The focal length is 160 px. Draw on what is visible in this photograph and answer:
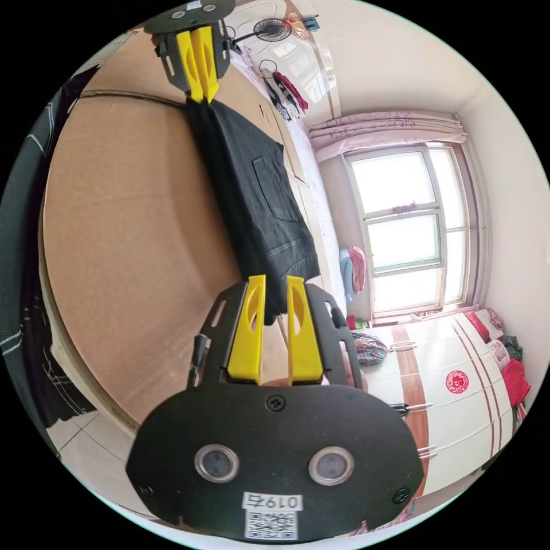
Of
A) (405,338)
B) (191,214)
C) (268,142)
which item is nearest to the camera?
(191,214)

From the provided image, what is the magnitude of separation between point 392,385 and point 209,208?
3.716 meters

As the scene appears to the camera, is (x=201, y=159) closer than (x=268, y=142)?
Yes

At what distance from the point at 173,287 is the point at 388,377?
3.745 meters

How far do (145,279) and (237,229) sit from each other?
223mm

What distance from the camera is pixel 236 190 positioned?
0.324 m

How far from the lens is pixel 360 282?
3.199m

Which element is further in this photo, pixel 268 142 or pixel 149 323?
pixel 268 142

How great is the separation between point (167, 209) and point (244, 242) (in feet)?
0.594

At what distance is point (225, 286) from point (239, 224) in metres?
0.143

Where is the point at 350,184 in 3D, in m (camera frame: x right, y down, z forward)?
(1.919, -2.365, 3.316)

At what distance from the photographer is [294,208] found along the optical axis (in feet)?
1.942

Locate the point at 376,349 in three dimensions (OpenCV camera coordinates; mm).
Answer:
(2131, 1401, 2760)

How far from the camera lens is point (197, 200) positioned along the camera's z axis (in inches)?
11.86

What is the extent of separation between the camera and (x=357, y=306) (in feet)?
13.639

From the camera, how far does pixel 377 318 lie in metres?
4.211

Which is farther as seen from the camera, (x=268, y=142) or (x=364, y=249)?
(x=364, y=249)

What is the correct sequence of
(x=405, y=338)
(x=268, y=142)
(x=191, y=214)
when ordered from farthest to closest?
1. (x=405, y=338)
2. (x=268, y=142)
3. (x=191, y=214)

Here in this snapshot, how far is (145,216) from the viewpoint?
0.650 ft

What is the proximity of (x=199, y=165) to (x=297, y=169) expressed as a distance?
1.148m

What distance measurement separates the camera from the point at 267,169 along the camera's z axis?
45.8 cm

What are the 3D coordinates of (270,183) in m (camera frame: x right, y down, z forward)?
(-0.007, -0.310, 0.462)

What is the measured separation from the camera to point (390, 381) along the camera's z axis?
228.2cm
